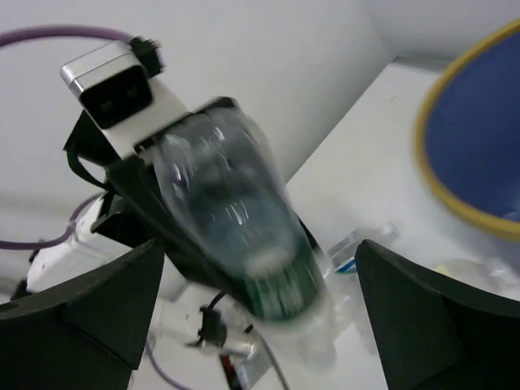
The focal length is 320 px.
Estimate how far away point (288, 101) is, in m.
0.898
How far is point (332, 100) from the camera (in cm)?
94.7
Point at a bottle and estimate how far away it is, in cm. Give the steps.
Position in the image: (223, 192)
Opposite edges: (216, 262), (298, 221)
Size in the image = √((298 − 216)² + (262 − 221)²) = 92 px
True size ≈ 5.2 cm
Depth = focal length × true size / size in the image = 320 × 5.2 / 92 = 18.1 cm
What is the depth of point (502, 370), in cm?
6.1
